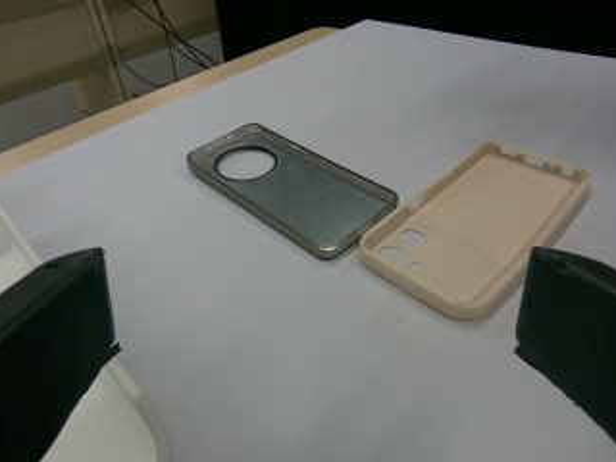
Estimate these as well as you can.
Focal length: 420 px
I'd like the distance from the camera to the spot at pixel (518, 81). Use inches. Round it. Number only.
18
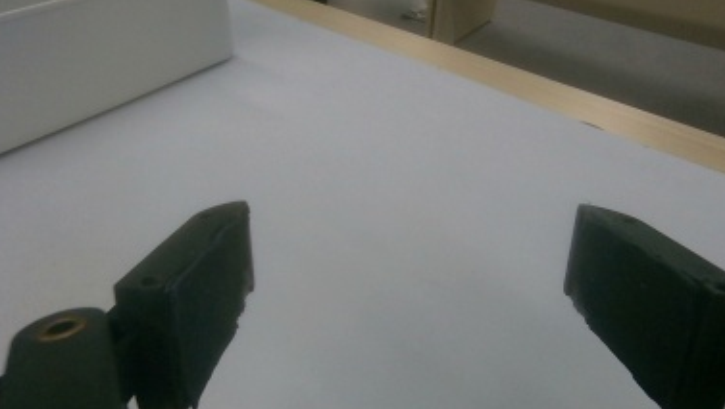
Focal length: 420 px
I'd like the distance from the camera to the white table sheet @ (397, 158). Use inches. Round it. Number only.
13
